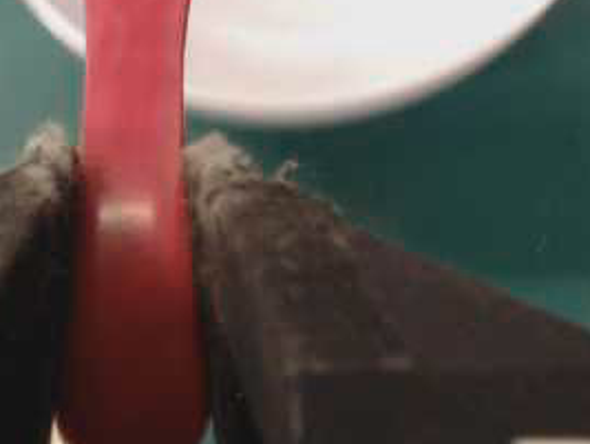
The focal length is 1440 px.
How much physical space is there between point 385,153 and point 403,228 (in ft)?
0.072

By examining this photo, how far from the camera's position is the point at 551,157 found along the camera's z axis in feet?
1.237

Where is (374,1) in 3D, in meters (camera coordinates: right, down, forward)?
(0.021, -0.059, 0.385)

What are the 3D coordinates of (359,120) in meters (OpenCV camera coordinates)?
(0.017, -0.027, 0.385)

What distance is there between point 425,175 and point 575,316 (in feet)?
0.170

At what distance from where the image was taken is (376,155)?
38.0 cm

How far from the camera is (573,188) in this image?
373mm

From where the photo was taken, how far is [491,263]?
36.6cm

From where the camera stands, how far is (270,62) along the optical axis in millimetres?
376

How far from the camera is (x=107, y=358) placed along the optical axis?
6.09 inches

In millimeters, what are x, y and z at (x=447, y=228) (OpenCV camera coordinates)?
(38, 2, 371)

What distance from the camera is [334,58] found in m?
0.377

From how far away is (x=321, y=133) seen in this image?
0.384 m

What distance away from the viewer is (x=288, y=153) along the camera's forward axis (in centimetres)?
38.2
